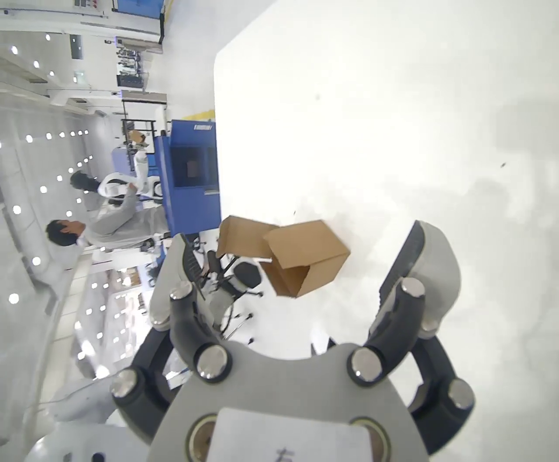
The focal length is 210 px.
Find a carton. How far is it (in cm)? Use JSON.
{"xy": [307, 255], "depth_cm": 29.0}
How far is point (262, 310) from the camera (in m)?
2.295
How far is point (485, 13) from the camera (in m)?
0.156
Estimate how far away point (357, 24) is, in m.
0.251
